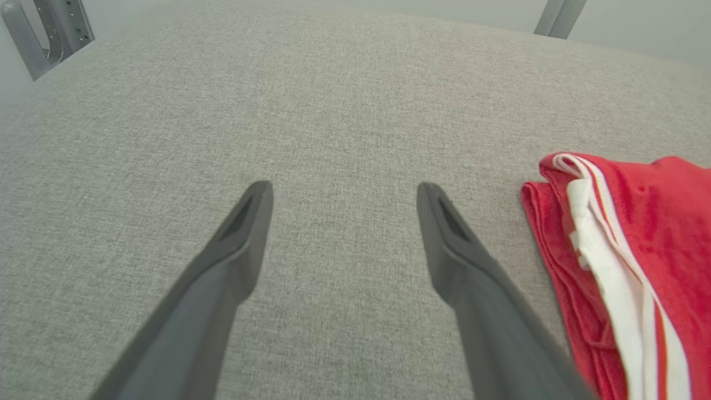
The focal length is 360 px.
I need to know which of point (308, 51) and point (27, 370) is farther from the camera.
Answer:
point (308, 51)
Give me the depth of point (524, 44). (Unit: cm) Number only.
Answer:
38.1
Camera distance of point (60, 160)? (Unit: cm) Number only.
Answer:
19.7
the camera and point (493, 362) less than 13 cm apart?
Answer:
yes
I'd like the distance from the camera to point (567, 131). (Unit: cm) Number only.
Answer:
26.4
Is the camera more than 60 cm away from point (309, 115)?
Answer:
no
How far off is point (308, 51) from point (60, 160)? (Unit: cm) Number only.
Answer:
20.5
